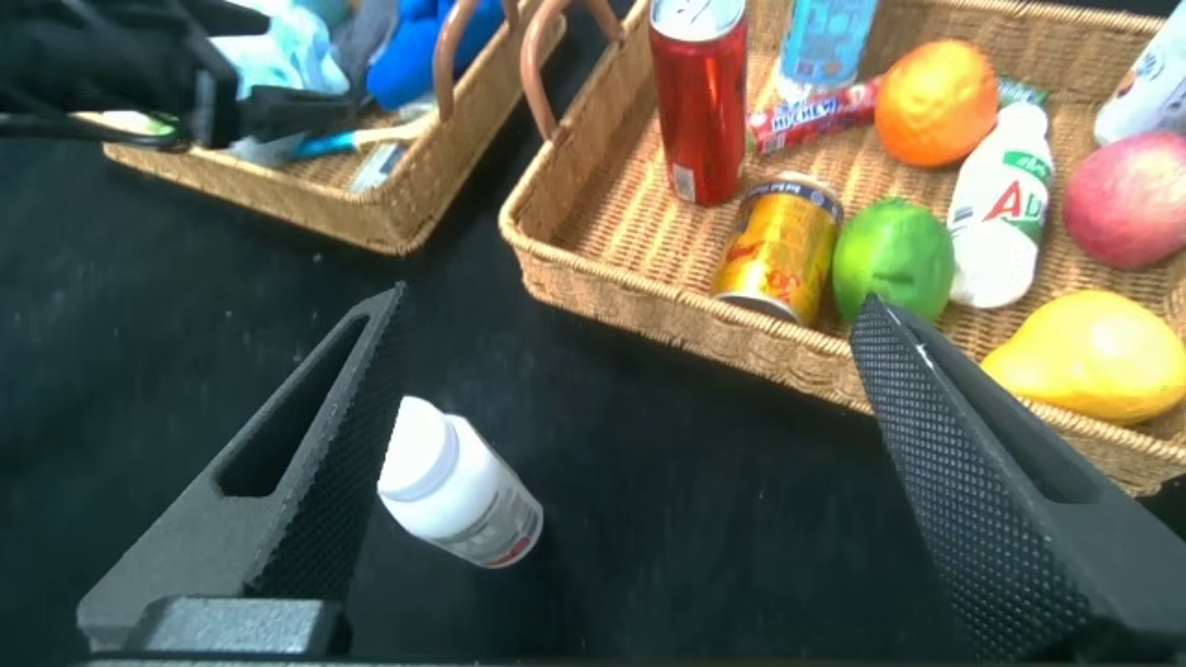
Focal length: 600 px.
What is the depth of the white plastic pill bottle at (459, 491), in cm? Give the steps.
True size ~ 5.3 cm
Edge pixels: (433, 546), (484, 440)
Apparent size = sqrt((484 - 433)**2 + (546 - 440)**2) = 118 px
Depth = focal length * true size / apparent size = 600 * 5.3 / 118 = 26.9 cm
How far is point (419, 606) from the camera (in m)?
0.35
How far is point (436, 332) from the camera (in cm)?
44.1
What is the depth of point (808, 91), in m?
0.46
